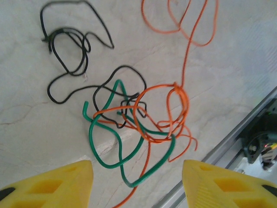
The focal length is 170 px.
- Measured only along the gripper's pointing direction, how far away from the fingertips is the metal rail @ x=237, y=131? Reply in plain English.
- For the fingertips to be even with the metal rail @ x=237, y=131, the arm must advance 7.5 inches.
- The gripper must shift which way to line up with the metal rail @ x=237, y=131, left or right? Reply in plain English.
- To center on the metal rail @ x=237, y=131, the arm must translate right.
